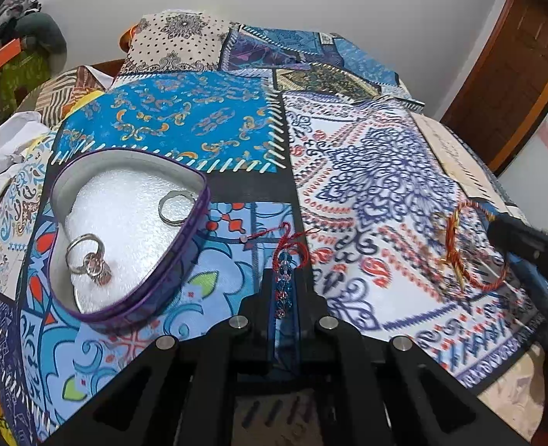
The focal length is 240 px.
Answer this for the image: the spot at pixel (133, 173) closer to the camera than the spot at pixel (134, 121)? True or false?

true

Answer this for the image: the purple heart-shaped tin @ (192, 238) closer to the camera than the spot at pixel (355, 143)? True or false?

true

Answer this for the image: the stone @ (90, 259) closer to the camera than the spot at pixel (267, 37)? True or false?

true

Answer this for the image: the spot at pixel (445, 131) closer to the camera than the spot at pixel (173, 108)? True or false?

false

